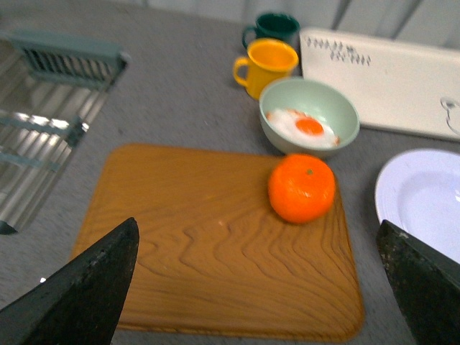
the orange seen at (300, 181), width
7.0 centimetres
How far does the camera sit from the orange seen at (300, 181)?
29.6 centimetres
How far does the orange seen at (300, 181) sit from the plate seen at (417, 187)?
19.3 centimetres
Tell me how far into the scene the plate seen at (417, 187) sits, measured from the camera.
37.6 centimetres
